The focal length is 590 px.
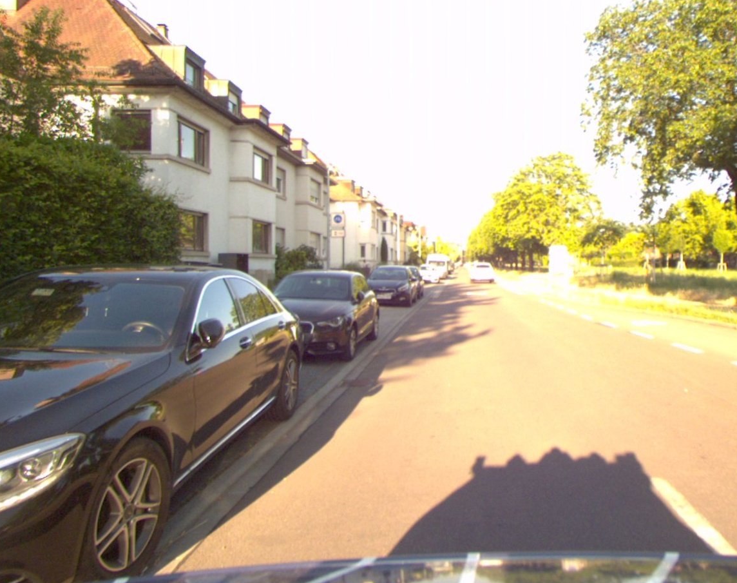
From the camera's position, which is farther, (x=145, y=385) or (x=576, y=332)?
(x=576, y=332)

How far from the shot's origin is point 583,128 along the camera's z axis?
710 inches

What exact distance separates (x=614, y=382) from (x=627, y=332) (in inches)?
211

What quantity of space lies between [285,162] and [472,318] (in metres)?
17.2

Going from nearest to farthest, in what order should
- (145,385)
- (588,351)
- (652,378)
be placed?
(145,385), (652,378), (588,351)

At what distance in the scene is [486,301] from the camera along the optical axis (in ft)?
77.4

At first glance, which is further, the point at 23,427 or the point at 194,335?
the point at 194,335

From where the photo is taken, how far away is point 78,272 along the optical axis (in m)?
9.84

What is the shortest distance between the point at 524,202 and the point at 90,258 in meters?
48.5

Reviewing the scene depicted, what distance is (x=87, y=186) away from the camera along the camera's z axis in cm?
1007

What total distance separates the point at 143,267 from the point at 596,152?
12.8 metres

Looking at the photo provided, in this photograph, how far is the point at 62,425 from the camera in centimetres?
311

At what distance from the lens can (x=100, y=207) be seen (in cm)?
1035

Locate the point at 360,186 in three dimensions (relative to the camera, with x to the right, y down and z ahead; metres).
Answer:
(-0.18, -10.56, 59.01)

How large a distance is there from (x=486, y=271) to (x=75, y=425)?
42.8 metres

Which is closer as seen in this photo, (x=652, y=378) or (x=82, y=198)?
(x=652, y=378)

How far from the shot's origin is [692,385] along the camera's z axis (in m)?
6.92

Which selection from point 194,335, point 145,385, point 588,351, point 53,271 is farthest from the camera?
point 588,351

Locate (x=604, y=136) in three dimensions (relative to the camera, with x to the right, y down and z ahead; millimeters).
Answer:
(7106, -4605, 16247)

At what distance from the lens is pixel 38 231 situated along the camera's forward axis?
9.03 metres

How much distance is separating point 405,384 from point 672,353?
4730 mm

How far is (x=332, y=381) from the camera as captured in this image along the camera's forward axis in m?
8.68

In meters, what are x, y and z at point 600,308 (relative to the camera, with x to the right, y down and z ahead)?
(7.66, 0.57, 18.13)
